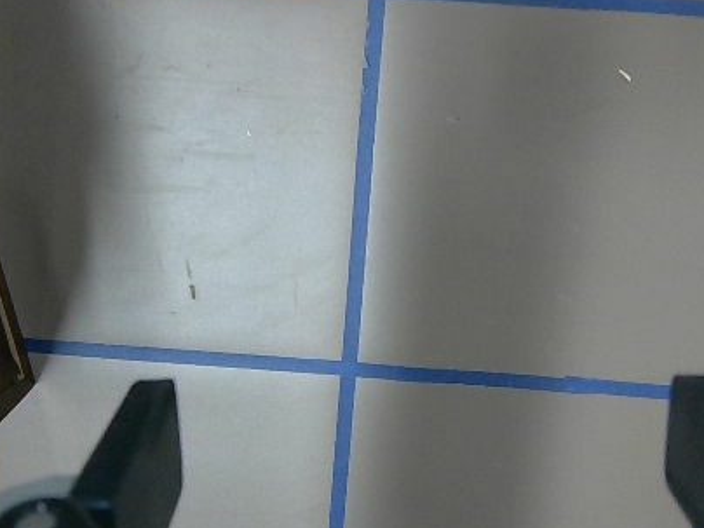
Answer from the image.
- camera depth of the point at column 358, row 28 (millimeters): 460
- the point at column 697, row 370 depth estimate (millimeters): 515
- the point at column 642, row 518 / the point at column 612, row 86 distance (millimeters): 284
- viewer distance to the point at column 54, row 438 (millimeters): 544
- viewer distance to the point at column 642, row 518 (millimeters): 547
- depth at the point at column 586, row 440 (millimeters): 532
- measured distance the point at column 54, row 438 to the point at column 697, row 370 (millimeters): 414
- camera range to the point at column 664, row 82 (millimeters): 463
